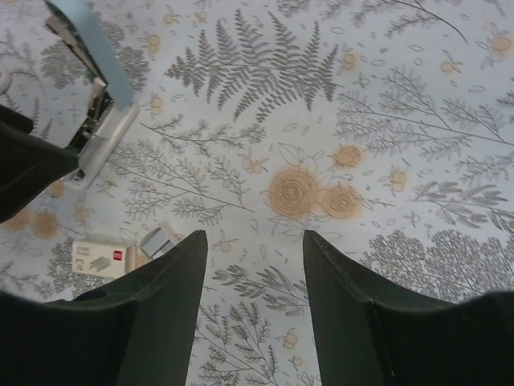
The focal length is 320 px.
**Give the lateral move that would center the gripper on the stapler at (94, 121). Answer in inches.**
5.6 inches to the left.

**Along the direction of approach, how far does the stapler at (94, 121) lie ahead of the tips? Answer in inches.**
5.7 inches from the fingertips.

